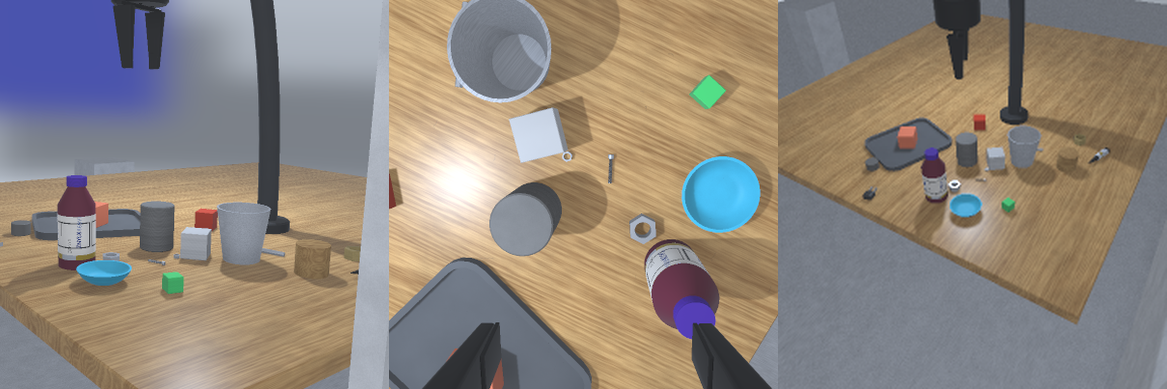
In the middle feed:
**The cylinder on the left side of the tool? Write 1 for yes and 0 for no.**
1

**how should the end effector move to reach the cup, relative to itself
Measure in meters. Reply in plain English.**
0.095 m to the left, 0.148 m up and 0.298 m forward in the hand's frame.

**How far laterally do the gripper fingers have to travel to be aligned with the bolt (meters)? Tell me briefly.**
Roughly 0.016 m to the right.

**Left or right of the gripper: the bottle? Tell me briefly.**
My answer: right.

